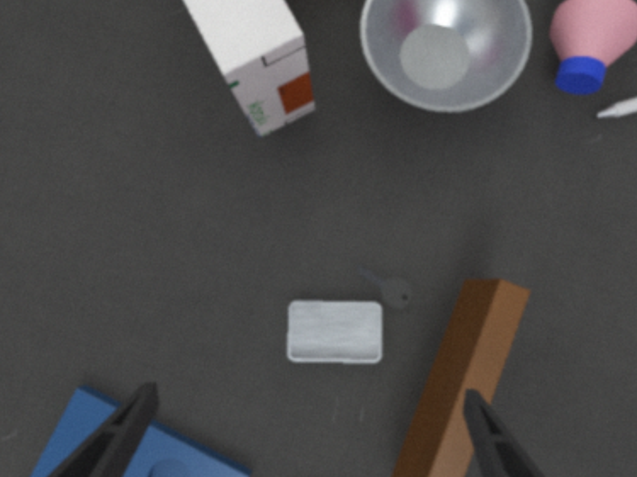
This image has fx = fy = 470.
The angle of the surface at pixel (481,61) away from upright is 52 degrees.
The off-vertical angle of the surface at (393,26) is 49 degrees.
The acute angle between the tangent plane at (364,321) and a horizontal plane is 0 degrees.
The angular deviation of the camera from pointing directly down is 6 degrees.
